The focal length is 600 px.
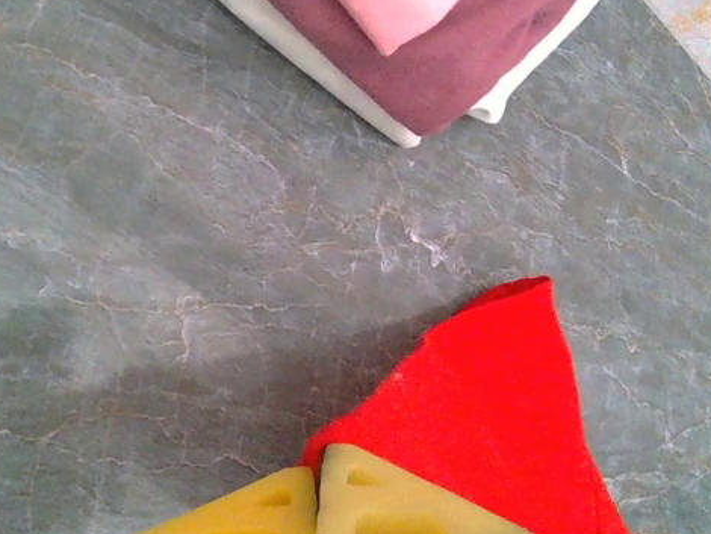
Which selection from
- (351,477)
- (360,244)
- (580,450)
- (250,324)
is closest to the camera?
(351,477)

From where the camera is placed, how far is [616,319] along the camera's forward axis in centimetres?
30.4

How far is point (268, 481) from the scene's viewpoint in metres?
0.083

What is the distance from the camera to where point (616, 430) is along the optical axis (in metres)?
0.294

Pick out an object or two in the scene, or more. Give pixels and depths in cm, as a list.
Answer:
- red cloth (499, 415): 23.3 cm

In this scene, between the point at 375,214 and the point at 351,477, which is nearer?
the point at 351,477

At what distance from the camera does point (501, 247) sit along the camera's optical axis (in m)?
0.272

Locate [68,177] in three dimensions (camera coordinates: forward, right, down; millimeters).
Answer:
(183, -92, -29)

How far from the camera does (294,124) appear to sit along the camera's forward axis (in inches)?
8.91

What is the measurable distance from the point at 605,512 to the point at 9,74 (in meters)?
0.293

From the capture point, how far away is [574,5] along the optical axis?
26.4cm

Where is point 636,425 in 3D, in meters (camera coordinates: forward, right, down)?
(0.302, 0.137, 0.078)

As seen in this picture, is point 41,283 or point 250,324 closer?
point 41,283

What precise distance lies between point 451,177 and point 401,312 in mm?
65

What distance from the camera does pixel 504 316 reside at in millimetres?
248

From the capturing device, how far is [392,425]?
0.690ft

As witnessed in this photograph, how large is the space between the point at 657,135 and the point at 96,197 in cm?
29.8

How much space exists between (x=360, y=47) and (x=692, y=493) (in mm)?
281
